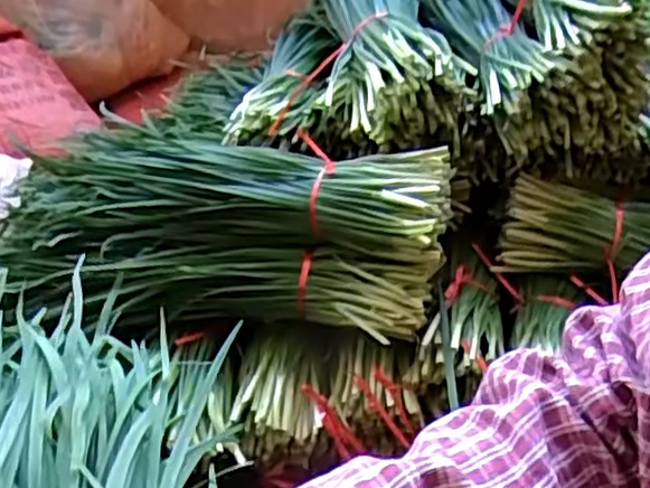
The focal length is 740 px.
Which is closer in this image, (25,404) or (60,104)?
(25,404)

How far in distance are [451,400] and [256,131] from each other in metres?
0.349

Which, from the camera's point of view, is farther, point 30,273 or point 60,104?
point 60,104

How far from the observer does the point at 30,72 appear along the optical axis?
123.8 centimetres

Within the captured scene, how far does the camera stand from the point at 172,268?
73.9cm

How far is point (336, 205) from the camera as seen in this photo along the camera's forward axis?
27.71 inches

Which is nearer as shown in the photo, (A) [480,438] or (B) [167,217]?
(A) [480,438]

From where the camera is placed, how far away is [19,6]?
1.333m

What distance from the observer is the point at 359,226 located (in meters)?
0.700

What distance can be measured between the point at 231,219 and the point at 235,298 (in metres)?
0.078

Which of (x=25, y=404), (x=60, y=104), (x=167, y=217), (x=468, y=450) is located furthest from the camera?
(x=60, y=104)

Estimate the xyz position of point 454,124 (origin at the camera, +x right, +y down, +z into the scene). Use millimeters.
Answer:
(133, -122, 752)

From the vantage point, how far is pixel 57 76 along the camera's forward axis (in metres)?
1.271

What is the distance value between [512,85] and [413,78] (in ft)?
0.325

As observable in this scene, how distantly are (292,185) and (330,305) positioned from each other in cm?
12.1

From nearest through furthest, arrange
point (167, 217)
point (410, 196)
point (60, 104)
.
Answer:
point (410, 196) < point (167, 217) < point (60, 104)

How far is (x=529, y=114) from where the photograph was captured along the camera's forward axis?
70.8cm

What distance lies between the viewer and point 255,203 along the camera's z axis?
0.723 metres

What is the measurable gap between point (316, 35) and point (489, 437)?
0.707 metres

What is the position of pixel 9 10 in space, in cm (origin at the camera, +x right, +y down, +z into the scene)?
(-54.1, -40.2, 132.9)

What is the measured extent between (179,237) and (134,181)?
7.3 centimetres

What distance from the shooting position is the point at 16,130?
119.1 centimetres

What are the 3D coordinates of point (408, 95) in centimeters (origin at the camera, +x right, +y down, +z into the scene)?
(8.0, -14.1, 70.3)
